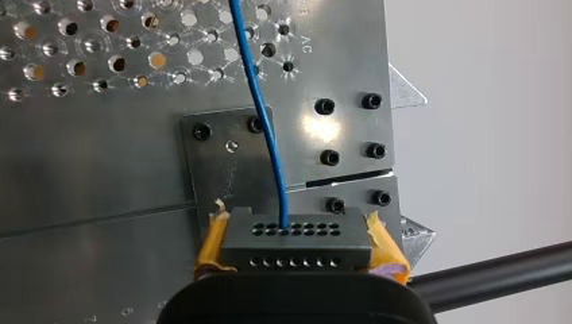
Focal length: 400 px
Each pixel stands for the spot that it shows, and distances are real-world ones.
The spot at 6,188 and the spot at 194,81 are 0.111 m apart.
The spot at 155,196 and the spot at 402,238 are 0.165 m apart.
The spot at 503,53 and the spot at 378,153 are 0.137 m apart.
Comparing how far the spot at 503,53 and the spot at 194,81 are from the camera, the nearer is the spot at 194,81.
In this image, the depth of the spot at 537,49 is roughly 0.304 m.
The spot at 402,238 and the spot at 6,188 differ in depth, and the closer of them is the spot at 6,188.
